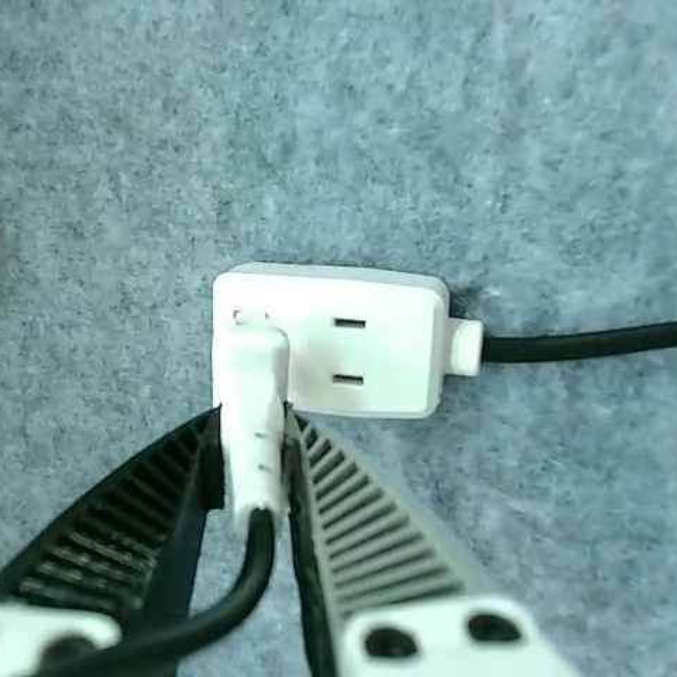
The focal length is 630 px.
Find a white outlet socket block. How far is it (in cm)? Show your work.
Location: (375, 339)
Endpoints: (341, 413), (351, 268)
Apparent span = sqrt((351 - 341)**2 + (413 - 268)**2) = 145 px
Real span ~ 3.1 cm
Distance = focal length * real span / apparent span = 630 * 3.1 / 145 = 13.5 cm
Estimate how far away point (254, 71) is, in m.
0.140
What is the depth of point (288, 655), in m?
0.182
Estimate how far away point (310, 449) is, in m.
0.118
